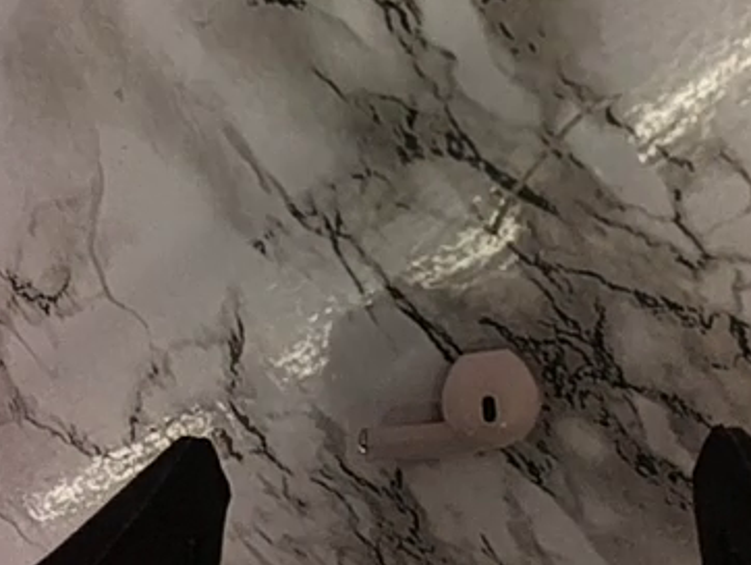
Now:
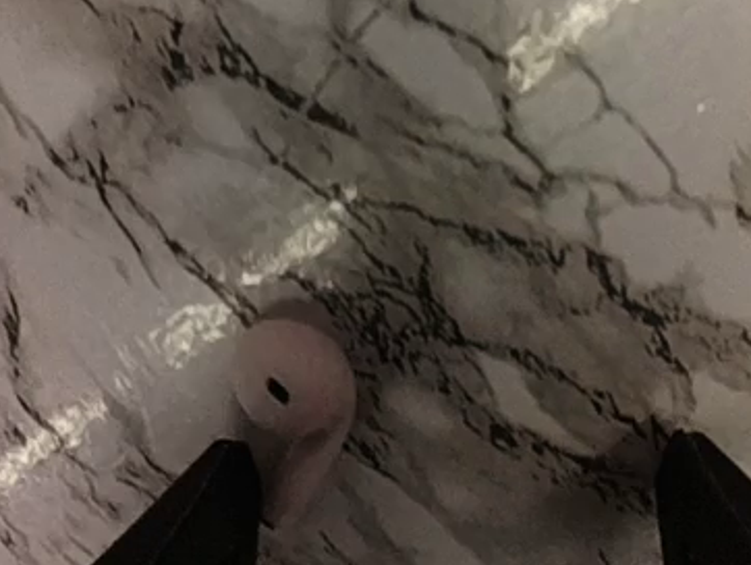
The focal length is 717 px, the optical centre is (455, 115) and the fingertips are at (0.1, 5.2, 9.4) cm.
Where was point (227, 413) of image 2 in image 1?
[428, 429]
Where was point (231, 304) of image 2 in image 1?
[437, 341]
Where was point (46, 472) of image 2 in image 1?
[244, 470]
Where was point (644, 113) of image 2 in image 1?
out of view
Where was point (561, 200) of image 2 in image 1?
[714, 276]
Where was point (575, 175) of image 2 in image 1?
[727, 256]
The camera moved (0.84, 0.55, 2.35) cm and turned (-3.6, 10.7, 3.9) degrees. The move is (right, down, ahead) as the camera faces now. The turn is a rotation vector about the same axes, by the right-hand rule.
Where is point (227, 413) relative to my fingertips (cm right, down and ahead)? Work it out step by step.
In image 1: (428, 429)
Lens distortion: too large to triangulate
Estimated depth ≈ 9.4 cm
Right of the camera ≈ -3.3 cm
Down from the camera ≈ 4.3 cm
Offset = (right, down, depth) - fingertips = (-3.3, 4.3, 9.4) - (0.1, 5.2, 9.4) = (-3.4, -0.9, 0.0) cm
Between the fingers? maybe
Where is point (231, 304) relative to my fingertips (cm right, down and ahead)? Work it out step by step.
In image 1: (437, 341)
Lens distortion: too large to triangulate
Estimated depth ≈ 9.3 cm
Right of the camera ≈ -3.1 cm
Down from the camera ≈ 2.6 cm
Offset = (right, down, depth) - fingertips = (-3.1, 2.6, 9.3) - (0.1, 5.2, 9.4) = (-3.2, -2.6, -0.1) cm
Between the fingers? no
